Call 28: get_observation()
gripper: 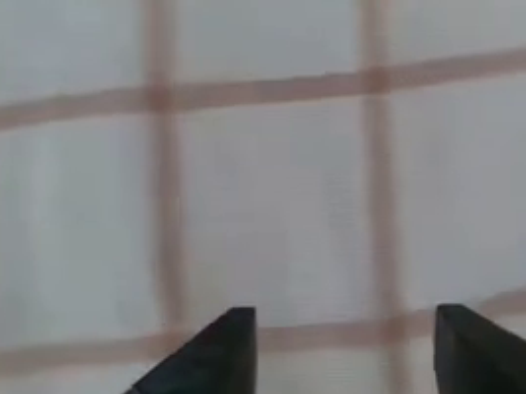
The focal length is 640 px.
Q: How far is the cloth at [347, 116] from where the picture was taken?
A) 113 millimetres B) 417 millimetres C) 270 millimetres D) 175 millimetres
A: D
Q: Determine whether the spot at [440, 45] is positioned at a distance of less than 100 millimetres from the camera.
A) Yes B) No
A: B
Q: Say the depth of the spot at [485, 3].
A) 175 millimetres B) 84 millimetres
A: A
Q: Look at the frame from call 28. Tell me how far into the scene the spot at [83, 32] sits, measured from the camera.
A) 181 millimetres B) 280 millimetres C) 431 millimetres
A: A
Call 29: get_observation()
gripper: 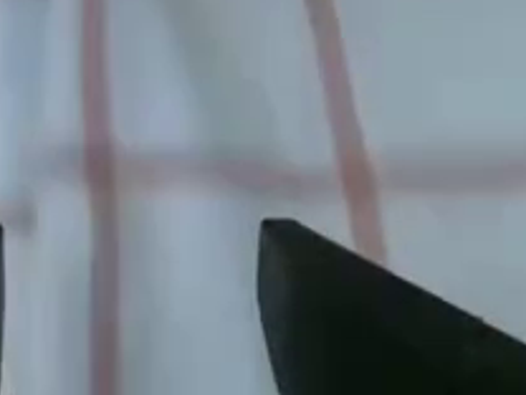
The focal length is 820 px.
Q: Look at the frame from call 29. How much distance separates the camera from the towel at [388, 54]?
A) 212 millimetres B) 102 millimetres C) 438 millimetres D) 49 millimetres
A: A
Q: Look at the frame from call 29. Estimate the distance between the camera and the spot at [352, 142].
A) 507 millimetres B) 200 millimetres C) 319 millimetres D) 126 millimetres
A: B
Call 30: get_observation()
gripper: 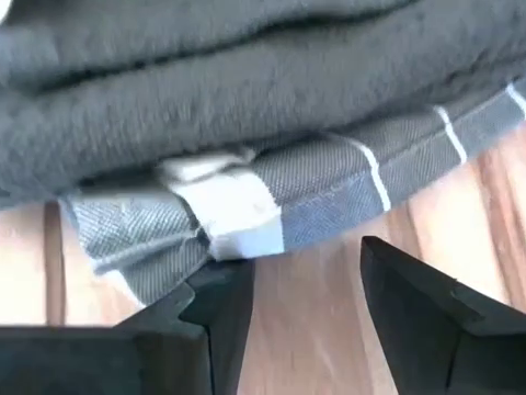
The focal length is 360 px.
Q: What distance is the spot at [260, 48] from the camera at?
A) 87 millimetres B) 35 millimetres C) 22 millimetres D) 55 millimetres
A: A
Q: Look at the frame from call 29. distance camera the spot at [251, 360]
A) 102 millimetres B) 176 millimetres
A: B
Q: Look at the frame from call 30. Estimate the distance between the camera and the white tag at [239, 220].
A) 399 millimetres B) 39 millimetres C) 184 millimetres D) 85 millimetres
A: D
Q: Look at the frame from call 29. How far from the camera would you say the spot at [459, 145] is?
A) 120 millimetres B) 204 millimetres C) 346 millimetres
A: B
